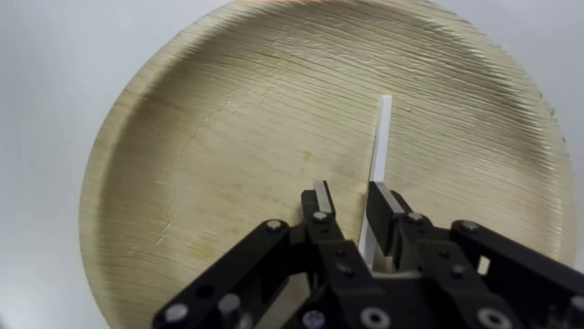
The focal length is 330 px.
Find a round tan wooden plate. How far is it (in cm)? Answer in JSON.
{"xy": [242, 119], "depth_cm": 17.8}
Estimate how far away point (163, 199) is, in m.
0.180
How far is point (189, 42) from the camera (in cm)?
15.2
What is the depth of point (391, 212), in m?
0.138
